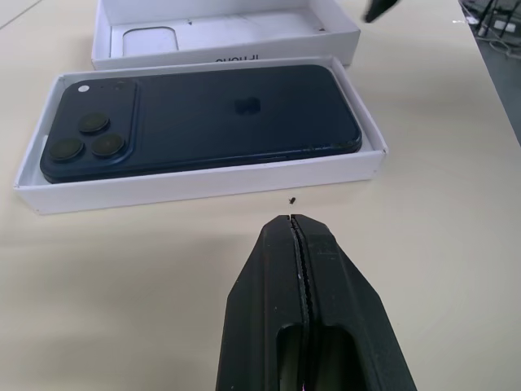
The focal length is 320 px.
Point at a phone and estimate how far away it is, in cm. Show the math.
Location: (143, 125)
Edges: (49, 134), (348, 105)
Apparent size = sqrt((348 - 49)**2 + (134 - 105)**2) = 300 px
Physical size ~ 16.0 cm
Depth = focal length * physical size / apparent size = 320 * 16.0 / 300 = 17.1 cm
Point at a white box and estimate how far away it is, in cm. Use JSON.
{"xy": [152, 32], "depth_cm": 26.5}
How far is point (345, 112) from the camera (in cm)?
17.9
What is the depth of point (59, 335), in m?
0.120
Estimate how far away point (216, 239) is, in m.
0.147
